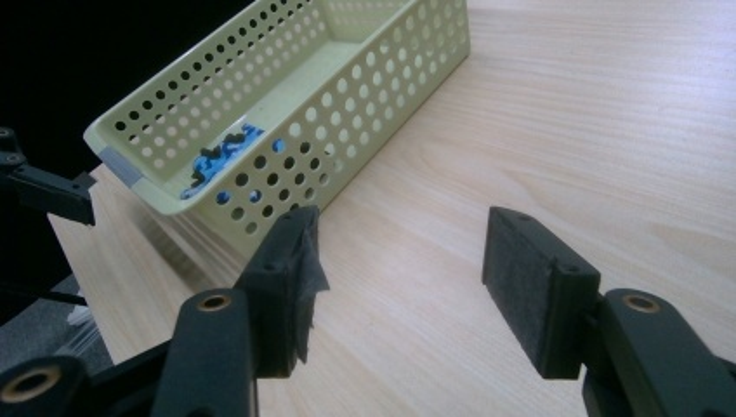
depth from camera for the surface at <570, 37>
[cm] Answer in a sentence.

From the lens, the surface at <570, 37> is about 30.9 cm away.

Locate the basket with one point.

<348, 96>

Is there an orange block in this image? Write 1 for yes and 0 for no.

0

Relative to the camera, is the surface at <236, 25> farther off than the surface at <648, 185>? Write 1 for yes and 0 for no.

1

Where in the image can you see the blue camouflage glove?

This photo doesn't show any blue camouflage glove.

